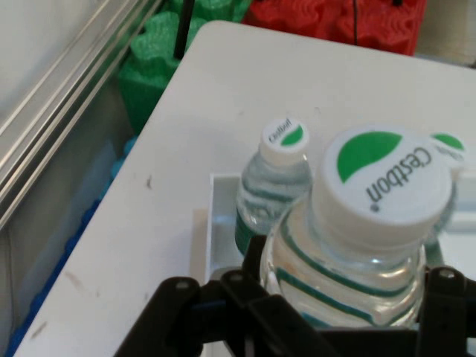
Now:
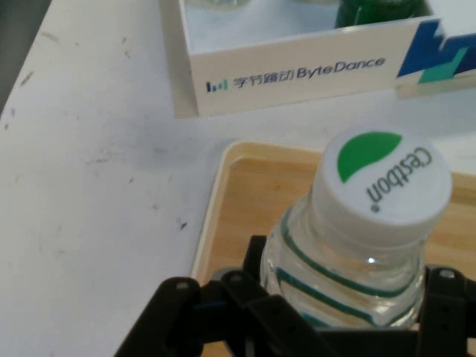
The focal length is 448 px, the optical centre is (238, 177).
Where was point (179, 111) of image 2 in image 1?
out of view
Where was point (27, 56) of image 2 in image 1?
[44, 304]
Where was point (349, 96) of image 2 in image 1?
out of view
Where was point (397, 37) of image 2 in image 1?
out of view
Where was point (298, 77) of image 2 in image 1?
out of view
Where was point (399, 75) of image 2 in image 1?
out of view
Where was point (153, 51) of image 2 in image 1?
hidden
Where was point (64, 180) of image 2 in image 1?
out of view
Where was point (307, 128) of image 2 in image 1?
out of view
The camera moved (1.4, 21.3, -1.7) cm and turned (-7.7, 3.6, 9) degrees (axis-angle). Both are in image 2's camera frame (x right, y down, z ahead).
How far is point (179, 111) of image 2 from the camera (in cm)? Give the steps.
Same point in image 1: out of view, so can't triangulate
Depth by eye ≈ 41.4 cm
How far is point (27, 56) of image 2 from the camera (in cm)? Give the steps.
Same point in image 1: (44, 304)
Lens distortion: small
With the camera's turn undone = (44, 304) rotated by (7.7, -3.6, -9) degrees = (35, 274)
Shift in y = 274 - 56 = 218 px
Pixels from centre = 274 - 177 = 97 px
Depth = (focal length × move down - pixels from centre × move ahead) / shift = (448 × 21.3 - 97 × (-1.7)) / 218 = (9542.4 - (-164.9)) / 218 = 9707.3 / 218 = 44.5 cm
